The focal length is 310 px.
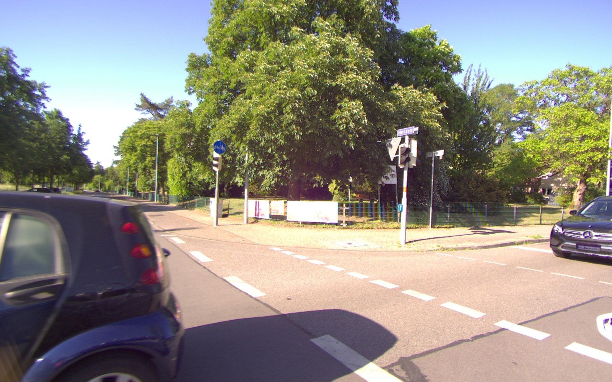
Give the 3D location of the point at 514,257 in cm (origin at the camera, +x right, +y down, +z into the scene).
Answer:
(498, 148, 757)

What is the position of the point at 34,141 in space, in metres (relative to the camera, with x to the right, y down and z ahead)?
(-31.19, -5.64, 35.71)

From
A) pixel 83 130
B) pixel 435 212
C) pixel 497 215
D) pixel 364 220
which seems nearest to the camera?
pixel 364 220

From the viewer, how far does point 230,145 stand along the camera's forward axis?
15.8 m

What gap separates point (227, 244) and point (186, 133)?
11733mm

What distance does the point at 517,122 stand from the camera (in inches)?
1693

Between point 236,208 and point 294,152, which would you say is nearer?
point 294,152

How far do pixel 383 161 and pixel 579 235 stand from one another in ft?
21.3

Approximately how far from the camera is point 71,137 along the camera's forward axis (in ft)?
209

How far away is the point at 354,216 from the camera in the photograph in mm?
13599

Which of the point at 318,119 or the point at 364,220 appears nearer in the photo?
the point at 318,119

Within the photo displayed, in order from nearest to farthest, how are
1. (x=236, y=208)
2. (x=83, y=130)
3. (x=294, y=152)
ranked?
(x=294, y=152) < (x=236, y=208) < (x=83, y=130)

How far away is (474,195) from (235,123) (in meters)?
14.0

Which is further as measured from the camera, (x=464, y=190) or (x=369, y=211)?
(x=464, y=190)

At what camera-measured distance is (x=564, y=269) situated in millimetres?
6361

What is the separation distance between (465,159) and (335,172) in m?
19.3

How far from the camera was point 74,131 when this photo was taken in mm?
66756

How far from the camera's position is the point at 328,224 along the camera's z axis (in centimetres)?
1263

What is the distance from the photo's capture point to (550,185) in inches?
2037

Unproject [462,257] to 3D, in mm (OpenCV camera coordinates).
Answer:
(3694, 1476, 7539)

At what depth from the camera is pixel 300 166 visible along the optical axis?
13.6 meters

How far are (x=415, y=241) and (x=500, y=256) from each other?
7.84 ft

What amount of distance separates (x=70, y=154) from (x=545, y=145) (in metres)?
68.4
